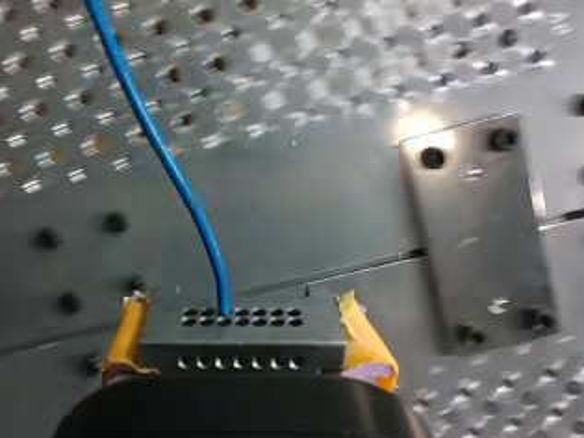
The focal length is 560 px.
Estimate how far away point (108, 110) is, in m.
0.237
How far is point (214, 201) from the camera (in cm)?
24.3
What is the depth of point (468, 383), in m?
0.257
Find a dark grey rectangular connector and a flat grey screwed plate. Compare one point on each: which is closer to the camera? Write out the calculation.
Dark grey rectangular connector: at (243, 327), depth ≈ 11.4 cm
Flat grey screwed plate: at (479, 231), depth ≈ 24.2 cm
Comparison: 11.4 < 24.2
Closer: dark grey rectangular connector
